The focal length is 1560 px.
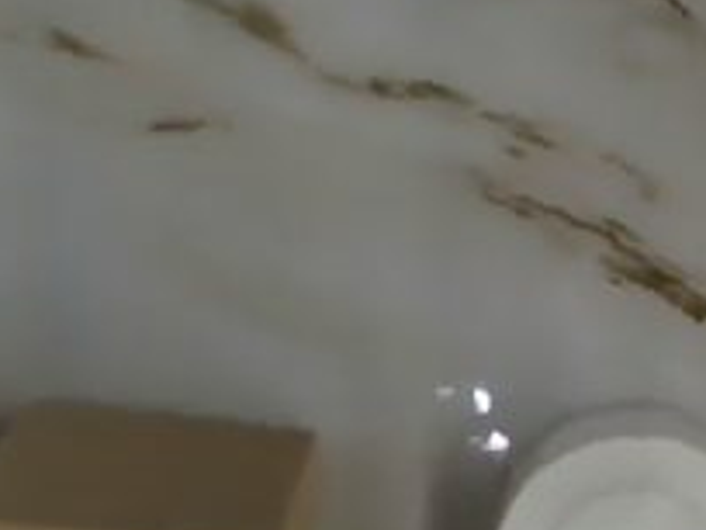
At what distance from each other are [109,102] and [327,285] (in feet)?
0.184

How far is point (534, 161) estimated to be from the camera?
12.35 inches

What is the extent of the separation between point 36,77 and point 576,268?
0.370 ft

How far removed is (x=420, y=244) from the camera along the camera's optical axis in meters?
0.321

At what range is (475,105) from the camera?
1.022ft

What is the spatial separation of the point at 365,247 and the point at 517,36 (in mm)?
53

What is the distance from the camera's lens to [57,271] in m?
0.330

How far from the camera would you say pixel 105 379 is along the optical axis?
336 mm

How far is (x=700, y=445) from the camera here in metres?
0.320

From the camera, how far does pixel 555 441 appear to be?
1.076 ft

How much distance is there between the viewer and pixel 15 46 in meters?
0.317

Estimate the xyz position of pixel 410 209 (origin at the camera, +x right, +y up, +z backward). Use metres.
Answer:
(0.011, 0.011, -0.319)

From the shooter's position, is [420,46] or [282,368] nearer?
[420,46]

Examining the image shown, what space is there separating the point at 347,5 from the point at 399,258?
5.2 centimetres

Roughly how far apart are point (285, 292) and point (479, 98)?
5.7cm

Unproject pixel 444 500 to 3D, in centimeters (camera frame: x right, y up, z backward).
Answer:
(2.0, -5.1, -33.7)

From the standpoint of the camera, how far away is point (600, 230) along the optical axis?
316 mm

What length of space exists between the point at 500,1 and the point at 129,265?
9.3 cm

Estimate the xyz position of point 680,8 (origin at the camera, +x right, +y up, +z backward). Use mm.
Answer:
(64, 50, -302)
